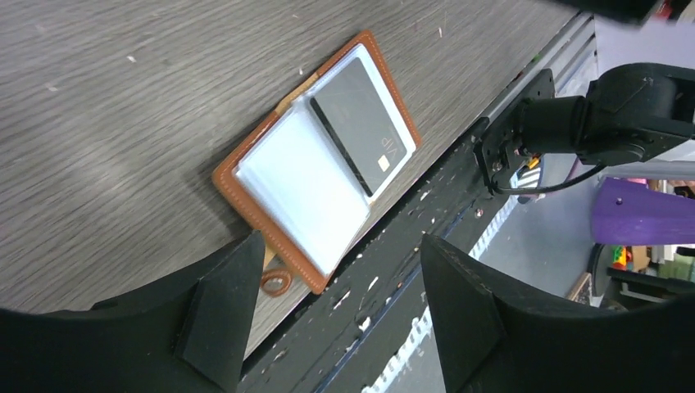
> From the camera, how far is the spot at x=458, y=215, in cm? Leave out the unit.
35.9
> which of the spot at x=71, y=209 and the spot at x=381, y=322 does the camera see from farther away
spot at x=381, y=322
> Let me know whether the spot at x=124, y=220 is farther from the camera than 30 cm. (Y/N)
N.
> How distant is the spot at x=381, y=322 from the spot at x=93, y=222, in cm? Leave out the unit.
21.9
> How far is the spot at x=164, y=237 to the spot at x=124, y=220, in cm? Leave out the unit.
2.0
